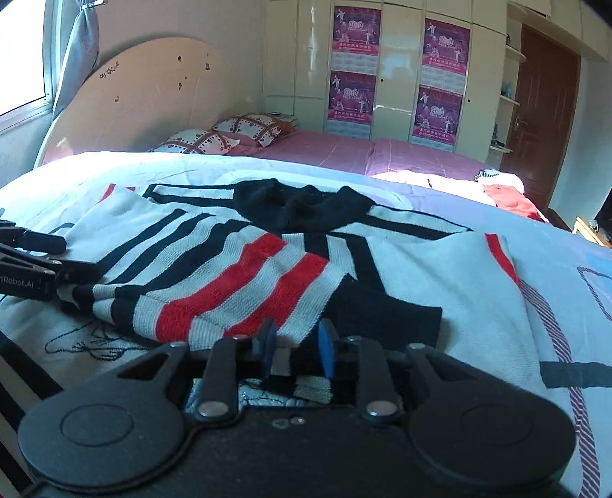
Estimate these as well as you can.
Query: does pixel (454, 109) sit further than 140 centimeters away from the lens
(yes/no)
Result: yes
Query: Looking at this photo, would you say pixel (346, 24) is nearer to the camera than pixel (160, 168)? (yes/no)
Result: no
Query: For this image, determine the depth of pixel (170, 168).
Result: 41 centimeters
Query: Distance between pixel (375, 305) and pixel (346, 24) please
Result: 251 centimeters
